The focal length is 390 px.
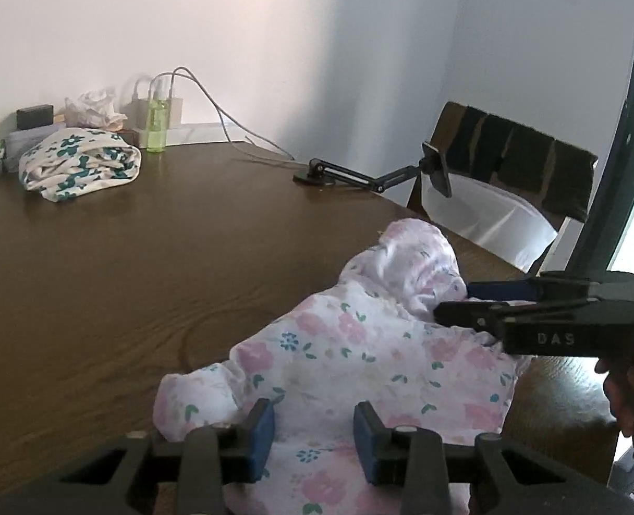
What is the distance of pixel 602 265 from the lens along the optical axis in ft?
3.217

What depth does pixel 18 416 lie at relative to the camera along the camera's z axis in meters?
0.133

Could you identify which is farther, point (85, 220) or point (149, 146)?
point (149, 146)

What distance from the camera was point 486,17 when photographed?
101.9cm

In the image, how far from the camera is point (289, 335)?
0.557 ft

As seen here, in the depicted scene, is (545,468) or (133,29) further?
(133,29)

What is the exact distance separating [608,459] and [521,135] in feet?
2.646

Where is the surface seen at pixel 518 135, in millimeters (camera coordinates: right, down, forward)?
(465, -301, 799)

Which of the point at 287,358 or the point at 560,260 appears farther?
the point at 560,260

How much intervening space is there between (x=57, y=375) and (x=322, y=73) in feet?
2.953

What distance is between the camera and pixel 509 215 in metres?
0.654

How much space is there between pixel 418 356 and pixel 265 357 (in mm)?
81

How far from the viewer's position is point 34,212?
340 millimetres

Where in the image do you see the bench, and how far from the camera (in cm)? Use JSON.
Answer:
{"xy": [80, 308], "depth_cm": 21.5}

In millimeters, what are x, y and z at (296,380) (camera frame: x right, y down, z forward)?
(-9, 50, 155)

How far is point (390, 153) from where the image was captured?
119.3 centimetres

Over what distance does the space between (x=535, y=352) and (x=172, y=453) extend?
0.595ft

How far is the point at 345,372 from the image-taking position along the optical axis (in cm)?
16.5
